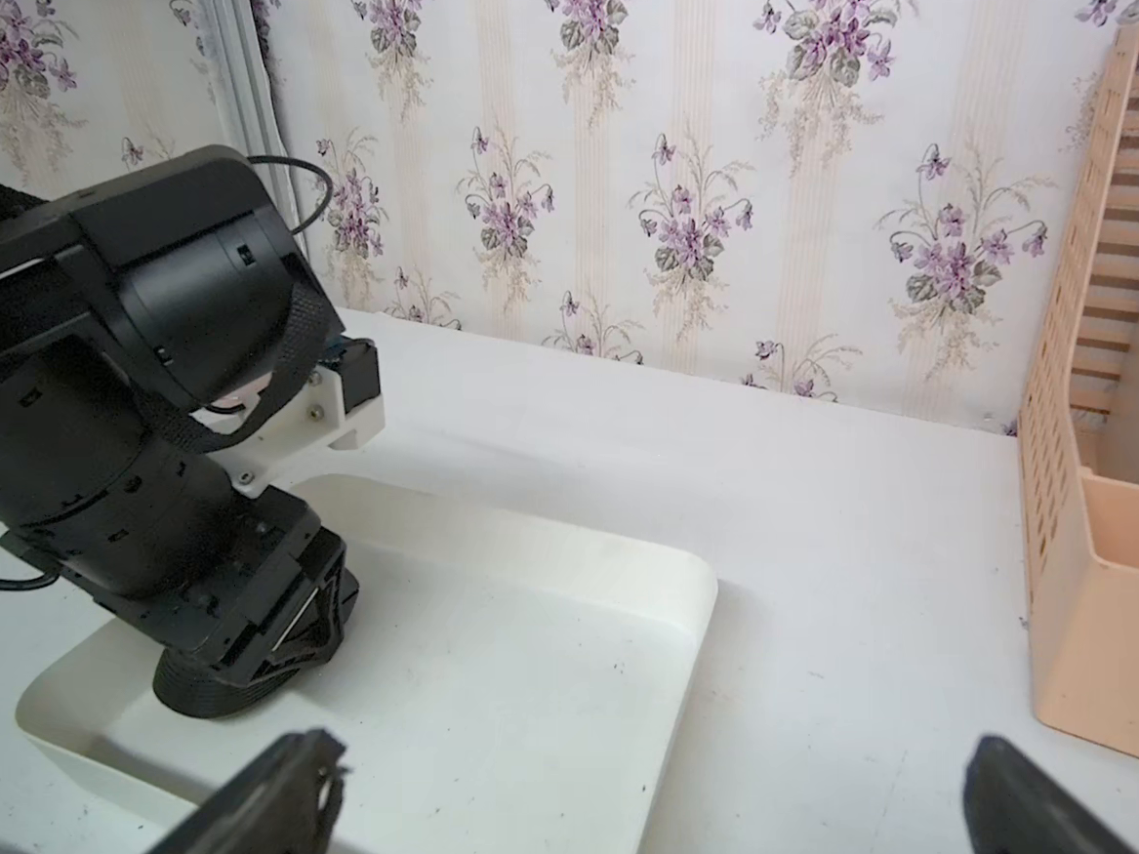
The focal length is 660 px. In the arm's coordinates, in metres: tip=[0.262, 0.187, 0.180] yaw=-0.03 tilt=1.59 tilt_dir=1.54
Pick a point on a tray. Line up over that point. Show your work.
Tray: at (500, 694)
Where the gripper would land: below the image
Offset right in the image ≈ -0.069 m
Offset up in the image ≈ 0.166 m
Image right, in the arm's axes = (cos(yaw), sin(yaw)) = (cos(-0.03), sin(-0.03)) = (1.000, -0.030)
Image up, in the arm's axes = (-sin(yaw), cos(yaw)) = (0.030, 1.000)
Move = offset right · image right + offset up · image up = -0.069 · (1.000, -0.030) + 0.166 · (0.030, 1.000) = (-0.064, 0.168) m
Target = tip + move = (0.262, 0.187) + (-0.064, 0.168) = (0.198, 0.355) m
Distance to move = √((-0.064)² + 0.168²) = 0.180 m
Lined up already (within 0.02 m)? 0.180 ≥ 0.02, so no
